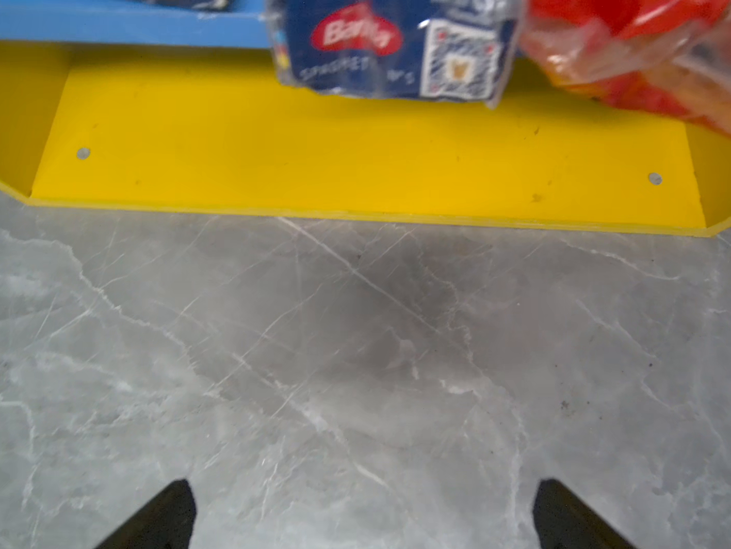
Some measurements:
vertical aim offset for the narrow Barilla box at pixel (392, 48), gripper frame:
0.101 meters up
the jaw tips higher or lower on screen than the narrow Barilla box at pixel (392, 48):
lower
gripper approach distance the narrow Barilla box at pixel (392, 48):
0.047 meters
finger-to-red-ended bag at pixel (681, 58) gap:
0.126 meters
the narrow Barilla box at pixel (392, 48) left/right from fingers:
0.009 meters right
